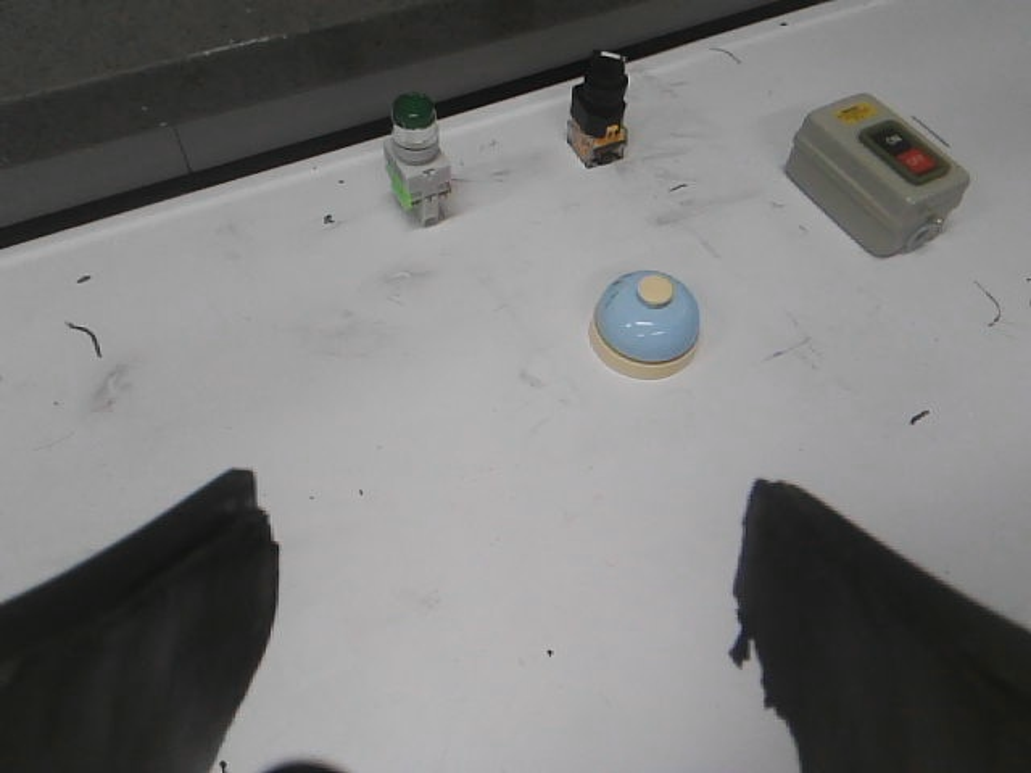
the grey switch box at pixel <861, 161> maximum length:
4.3 in
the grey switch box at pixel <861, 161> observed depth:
19.1 in
